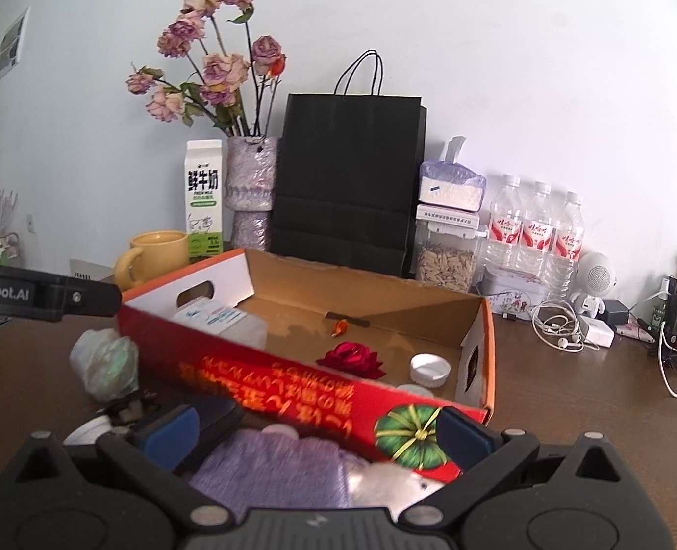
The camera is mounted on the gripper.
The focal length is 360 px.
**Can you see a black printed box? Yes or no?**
no

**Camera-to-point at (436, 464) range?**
It's 21.4 cm away.

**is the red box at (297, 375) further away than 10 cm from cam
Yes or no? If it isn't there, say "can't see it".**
yes

